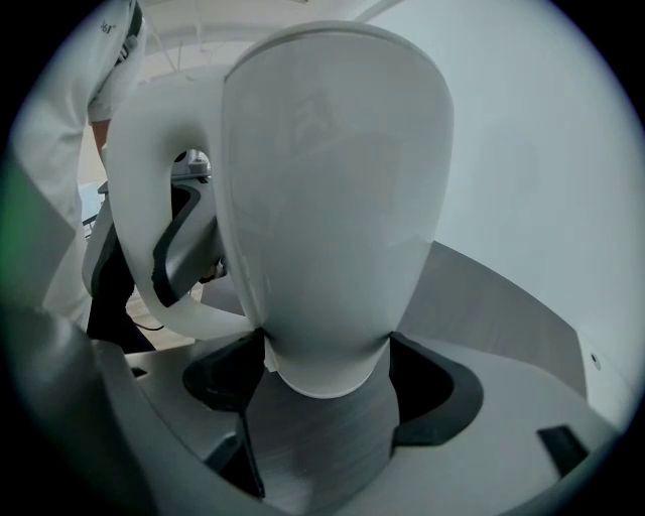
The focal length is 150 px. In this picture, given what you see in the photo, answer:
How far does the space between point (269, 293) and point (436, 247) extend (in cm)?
67.0

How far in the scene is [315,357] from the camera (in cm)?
8.0

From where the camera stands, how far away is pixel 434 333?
0.697 feet

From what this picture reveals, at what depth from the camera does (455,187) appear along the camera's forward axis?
444 mm

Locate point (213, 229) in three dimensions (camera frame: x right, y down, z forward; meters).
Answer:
(-0.061, -0.014, 0.072)

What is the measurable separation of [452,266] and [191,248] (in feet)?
1.937

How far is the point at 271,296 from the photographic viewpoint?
62mm

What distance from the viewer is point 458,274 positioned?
1.202 ft

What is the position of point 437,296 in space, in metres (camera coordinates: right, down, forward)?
(0.259, 0.097, 0.293)

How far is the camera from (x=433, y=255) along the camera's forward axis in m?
0.467

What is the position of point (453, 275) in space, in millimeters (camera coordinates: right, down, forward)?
(376, 62, 363)

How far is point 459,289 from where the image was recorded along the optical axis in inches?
12.14

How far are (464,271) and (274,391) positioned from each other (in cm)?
56.7

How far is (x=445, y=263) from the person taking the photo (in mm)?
421

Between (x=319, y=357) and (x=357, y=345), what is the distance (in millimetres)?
24

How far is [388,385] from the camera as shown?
5.80 inches
